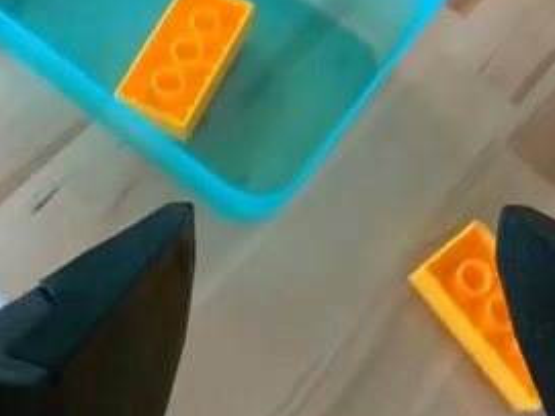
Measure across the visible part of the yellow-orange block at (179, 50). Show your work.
Actual size ≈ 3.4 cm
Endpoints: (152, 35), (222, 75)
Size in pixels = √((222 - 152)² + (75 - 35)²) = 81 px
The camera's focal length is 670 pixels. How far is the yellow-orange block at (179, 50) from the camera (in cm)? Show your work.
Depth = focal length · actual size / size in pixels = 670 · 3.4 / 81 = 28.1 cm
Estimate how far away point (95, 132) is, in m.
0.28
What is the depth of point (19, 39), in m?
0.24
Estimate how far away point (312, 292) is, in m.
0.27
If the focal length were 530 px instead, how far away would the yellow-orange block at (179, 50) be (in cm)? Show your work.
Depth = focal length · actual size / size in pixels = 530 · 3.4 / 81 = 22.2 cm
